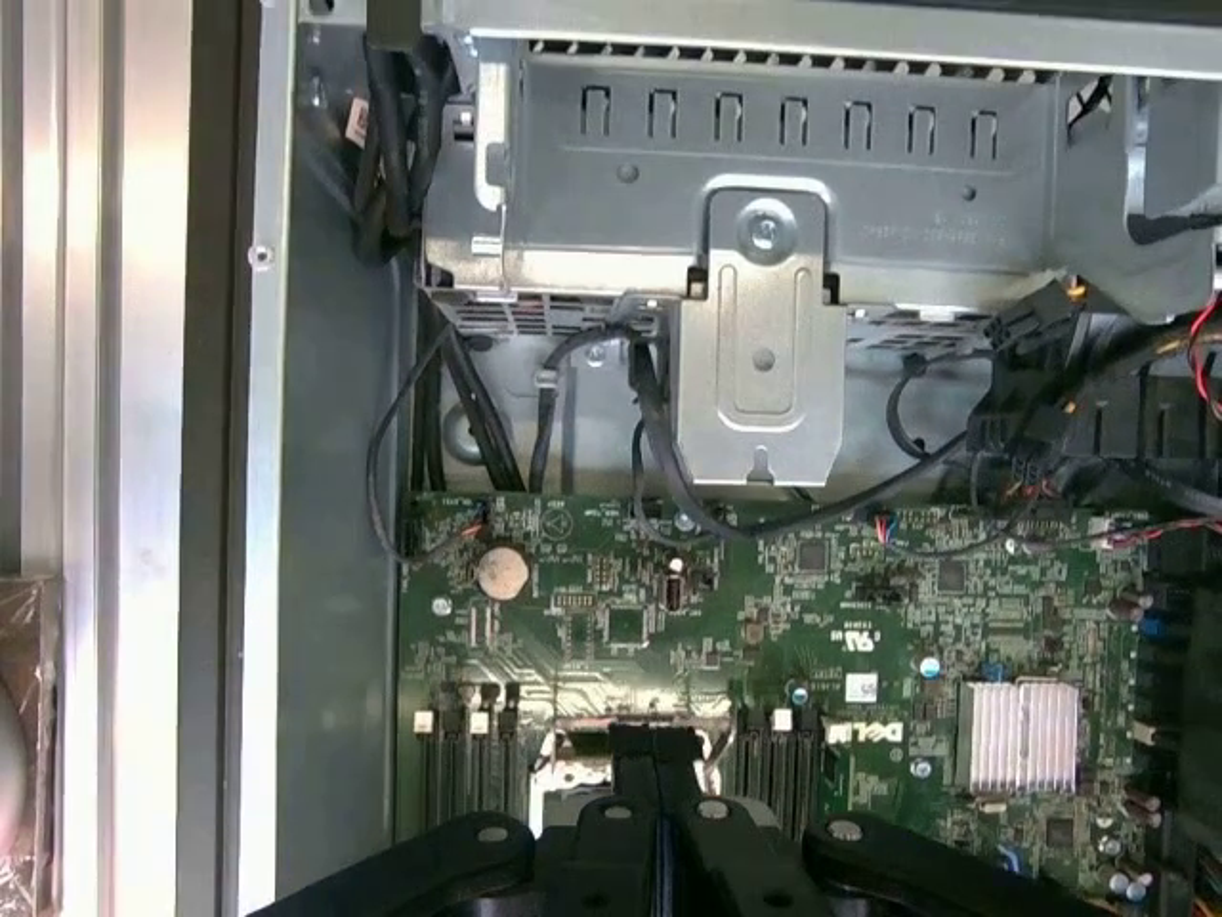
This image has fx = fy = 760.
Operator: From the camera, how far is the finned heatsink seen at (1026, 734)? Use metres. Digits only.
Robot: 0.304
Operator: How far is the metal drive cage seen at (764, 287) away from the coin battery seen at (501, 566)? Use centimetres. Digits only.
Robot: 14.6
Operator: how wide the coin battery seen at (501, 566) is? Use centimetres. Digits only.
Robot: 1.9
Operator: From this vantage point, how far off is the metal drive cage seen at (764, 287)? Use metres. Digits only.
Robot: 0.219
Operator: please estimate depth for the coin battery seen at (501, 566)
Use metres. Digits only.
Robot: 0.293
